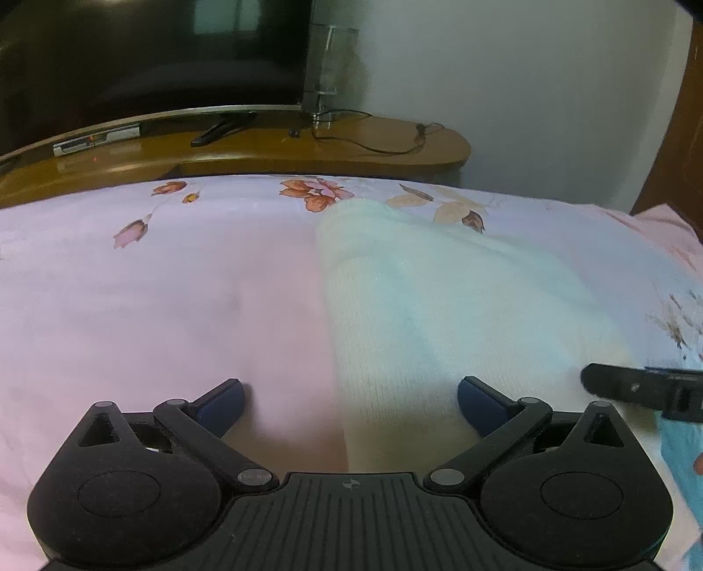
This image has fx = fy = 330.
<question>is the point at (175, 232) further away than 0.54 m from cam
(Y/N)</question>
<answer>N.</answer>
<question>Pick the nearer of the point at (349, 52) and the point at (487, 289).</question>
<answer>The point at (487, 289).</answer>
<question>How far is the point at (258, 80) from where the picture was taken? No need to be exact.</question>
<answer>0.58 m.</answer>
